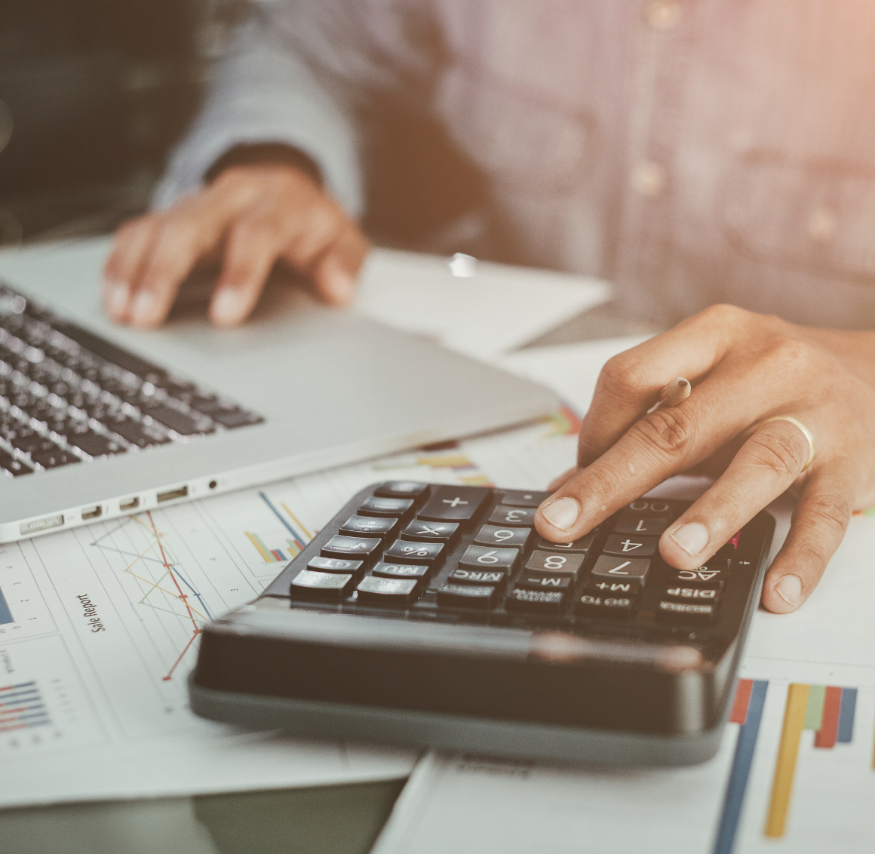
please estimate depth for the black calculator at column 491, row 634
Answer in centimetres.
about 40.1 centimetres
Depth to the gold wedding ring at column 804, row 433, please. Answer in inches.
about 20.0 inches
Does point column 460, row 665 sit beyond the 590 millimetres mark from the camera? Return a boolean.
false
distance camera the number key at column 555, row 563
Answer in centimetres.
about 43.9 centimetres
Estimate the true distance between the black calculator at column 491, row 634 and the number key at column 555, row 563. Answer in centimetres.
about 4.5 centimetres
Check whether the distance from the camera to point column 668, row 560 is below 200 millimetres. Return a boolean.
false
